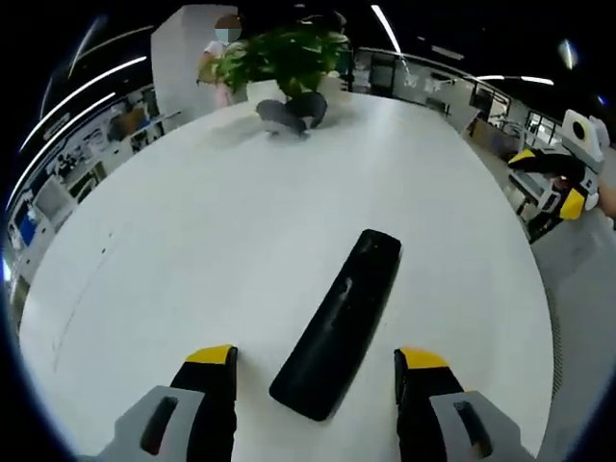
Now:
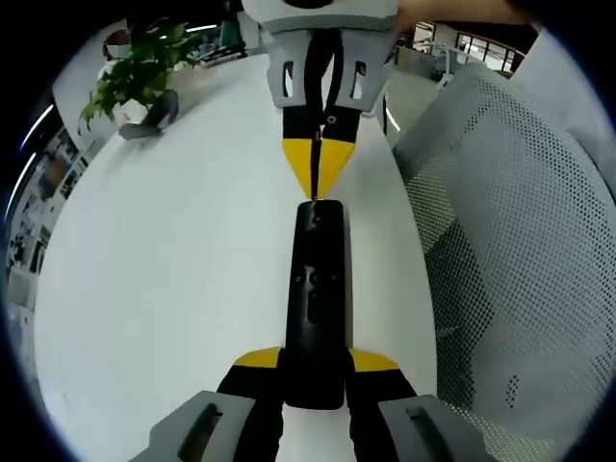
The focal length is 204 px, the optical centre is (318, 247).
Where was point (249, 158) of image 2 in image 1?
[446, 215]
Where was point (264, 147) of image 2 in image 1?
[454, 210]
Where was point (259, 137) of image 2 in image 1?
[443, 195]
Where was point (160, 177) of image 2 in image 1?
[331, 183]
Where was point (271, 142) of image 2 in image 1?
[458, 208]
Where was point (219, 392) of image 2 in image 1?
on the gripper
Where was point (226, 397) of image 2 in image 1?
on the gripper
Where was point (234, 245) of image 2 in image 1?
[462, 303]
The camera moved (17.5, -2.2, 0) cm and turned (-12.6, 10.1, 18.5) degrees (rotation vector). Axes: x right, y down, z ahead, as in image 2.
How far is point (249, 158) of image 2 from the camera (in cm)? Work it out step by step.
Match in image 1: (446, 215)
Lens distortion: too large to triangulate
Estimated depth: about 21.8 cm
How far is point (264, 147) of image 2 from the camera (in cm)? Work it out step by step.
Match in image 1: (454, 210)
Lens distortion: too large to triangulate
Estimated depth: about 22.6 cm
